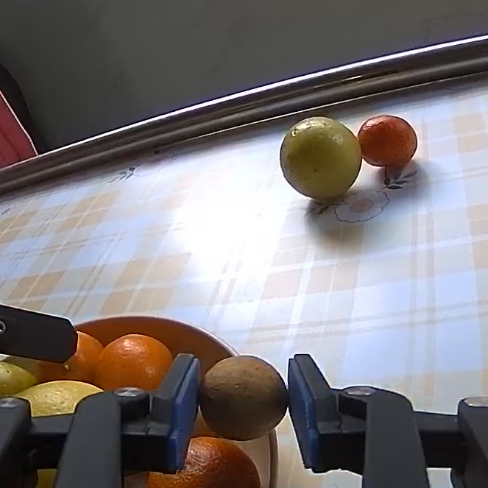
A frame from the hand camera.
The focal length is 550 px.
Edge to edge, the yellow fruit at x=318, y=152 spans 0.046m.
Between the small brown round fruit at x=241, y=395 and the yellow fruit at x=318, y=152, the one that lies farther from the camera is the yellow fruit.
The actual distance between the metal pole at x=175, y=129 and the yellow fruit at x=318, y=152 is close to 0.218m.
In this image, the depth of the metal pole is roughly 0.484m.
